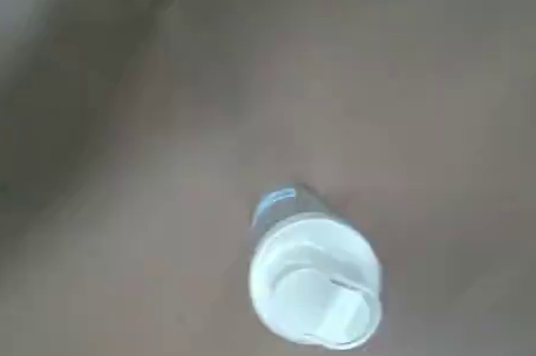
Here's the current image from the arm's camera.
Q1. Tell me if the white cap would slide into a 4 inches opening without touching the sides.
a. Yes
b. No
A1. a. Yes

